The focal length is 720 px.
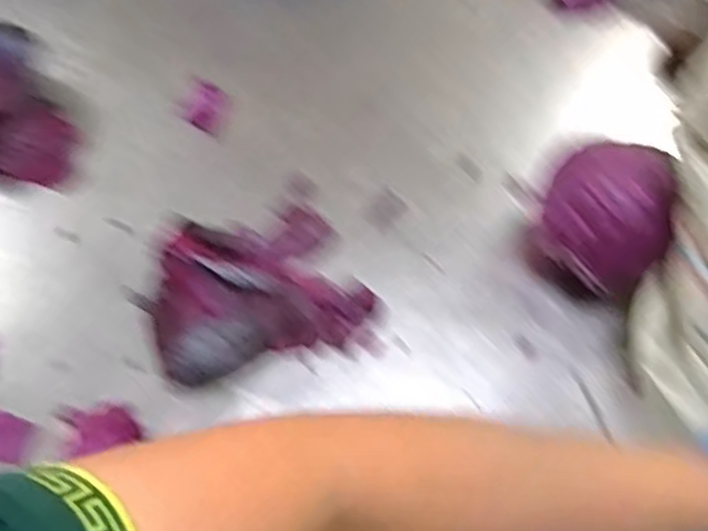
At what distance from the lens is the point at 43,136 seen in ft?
2.142

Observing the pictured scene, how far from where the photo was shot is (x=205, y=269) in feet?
1.896

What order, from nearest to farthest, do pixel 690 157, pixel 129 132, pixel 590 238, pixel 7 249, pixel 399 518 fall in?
pixel 399 518, pixel 690 157, pixel 590 238, pixel 7 249, pixel 129 132

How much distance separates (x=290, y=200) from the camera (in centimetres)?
63.9

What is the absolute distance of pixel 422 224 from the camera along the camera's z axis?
0.632 meters

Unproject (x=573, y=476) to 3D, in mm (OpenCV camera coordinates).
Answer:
(98, 95, 326)

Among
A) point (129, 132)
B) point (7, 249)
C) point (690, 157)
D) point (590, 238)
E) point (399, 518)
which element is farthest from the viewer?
point (129, 132)

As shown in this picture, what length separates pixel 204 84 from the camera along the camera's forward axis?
68.1 centimetres

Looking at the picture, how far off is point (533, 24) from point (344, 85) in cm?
21.2

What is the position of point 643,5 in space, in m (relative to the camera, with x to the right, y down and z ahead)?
(0.298, -0.268, 0.746)

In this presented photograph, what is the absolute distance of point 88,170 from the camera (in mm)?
651

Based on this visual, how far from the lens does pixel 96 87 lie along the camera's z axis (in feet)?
2.273

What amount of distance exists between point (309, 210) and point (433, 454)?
0.367 m

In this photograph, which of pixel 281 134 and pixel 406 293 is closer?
pixel 406 293

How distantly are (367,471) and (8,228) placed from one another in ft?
1.482

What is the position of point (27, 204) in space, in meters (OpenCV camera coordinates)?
(-0.280, -0.052, 0.621)

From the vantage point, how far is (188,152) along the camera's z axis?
0.667m

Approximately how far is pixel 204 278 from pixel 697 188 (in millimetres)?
365

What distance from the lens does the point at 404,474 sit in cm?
29.2

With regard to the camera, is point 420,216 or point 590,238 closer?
point 590,238

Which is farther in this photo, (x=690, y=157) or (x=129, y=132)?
(x=129, y=132)

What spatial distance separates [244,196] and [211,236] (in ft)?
0.182

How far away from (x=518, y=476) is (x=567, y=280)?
322mm
